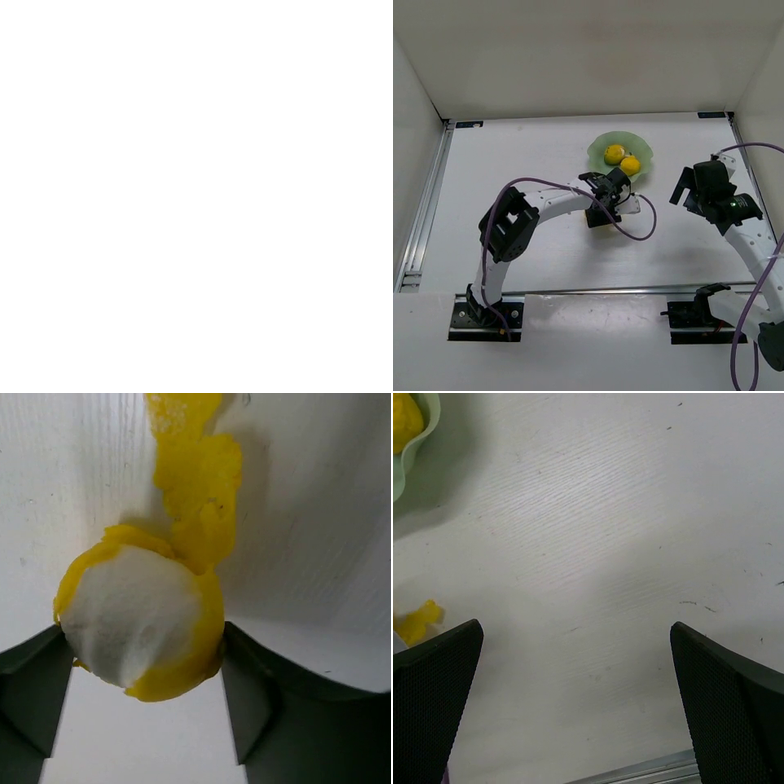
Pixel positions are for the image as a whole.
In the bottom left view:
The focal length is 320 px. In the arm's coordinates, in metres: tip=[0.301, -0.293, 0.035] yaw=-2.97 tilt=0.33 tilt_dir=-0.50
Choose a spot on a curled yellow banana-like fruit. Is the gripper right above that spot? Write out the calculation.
Curled yellow banana-like fruit: pixel (139, 629)
Where the gripper would land: (146, 627)
Error right in the image ≈ 0.007 m (as if seen from straight overhead; perspective puts the point's pixel left of the landing spot)
Error up in the image ≈ 0.028 m
Image right, in the arm's axes = (cos(yaw), sin(yaw)) = (cos(-2.97), sin(-2.97)) = (-0.985, -0.171)
Image up, in the arm's axes = (-sin(yaw), cos(yaw)) = (0.171, -0.985)
Move = error right × image right + error up × image up = 0.007 × (-0.985, -0.171) + 0.028 × (0.171, -0.985) = (-0.002, -0.029) m
New position = tip + move = (0.301, -0.293) + (-0.002, -0.029) = (0.299, -0.322) m
Distance to move = √((-0.002)² + (-0.029)²) = 0.029 m
Lined up (within 0.02 m)? 0.029 ≥ 0.02, so no
